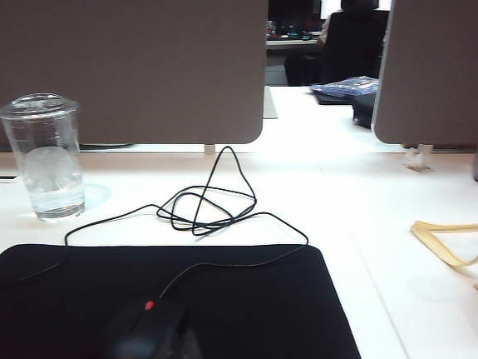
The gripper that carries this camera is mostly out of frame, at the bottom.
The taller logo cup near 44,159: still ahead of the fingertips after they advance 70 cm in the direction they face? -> Nope
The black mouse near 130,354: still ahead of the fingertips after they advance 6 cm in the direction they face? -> Yep
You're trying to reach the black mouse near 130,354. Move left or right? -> Left, as far as I can tell.
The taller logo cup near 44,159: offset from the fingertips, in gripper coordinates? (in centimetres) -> It's 20.6 cm to the left, 11.7 cm down and 34.9 cm forward in the gripper's frame.
